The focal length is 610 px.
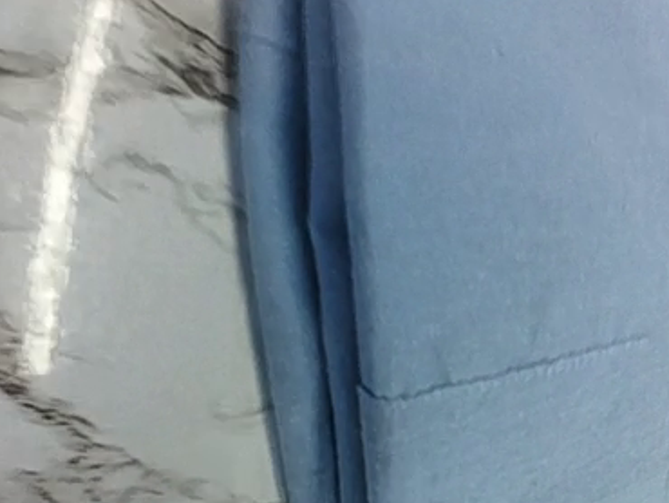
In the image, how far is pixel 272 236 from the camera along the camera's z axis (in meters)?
0.108

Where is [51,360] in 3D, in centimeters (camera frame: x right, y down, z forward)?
(-4.7, 1.7, 9.3)

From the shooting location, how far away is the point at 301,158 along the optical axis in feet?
0.351

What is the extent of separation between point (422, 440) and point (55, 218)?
76mm

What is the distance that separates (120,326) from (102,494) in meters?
0.030

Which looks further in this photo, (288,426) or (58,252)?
(288,426)

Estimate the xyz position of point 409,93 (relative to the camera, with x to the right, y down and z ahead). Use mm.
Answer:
(12, -27, 102)

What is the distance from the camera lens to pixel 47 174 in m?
0.092

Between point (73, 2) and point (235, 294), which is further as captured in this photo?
point (235, 294)

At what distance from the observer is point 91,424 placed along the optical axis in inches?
3.83

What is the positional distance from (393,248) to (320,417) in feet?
0.120

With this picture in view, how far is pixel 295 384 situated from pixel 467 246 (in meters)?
0.041

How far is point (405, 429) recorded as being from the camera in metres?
0.106

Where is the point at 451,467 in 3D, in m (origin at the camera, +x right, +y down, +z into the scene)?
(0.023, 0.043, 0.113)

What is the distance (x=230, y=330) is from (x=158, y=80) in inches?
1.85

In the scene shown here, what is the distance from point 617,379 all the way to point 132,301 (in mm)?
117

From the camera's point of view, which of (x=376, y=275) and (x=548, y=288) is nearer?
(x=376, y=275)

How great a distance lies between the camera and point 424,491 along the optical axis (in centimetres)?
11.1

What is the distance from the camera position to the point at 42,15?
0.292 feet

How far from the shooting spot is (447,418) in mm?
112

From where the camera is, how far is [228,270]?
11.2cm
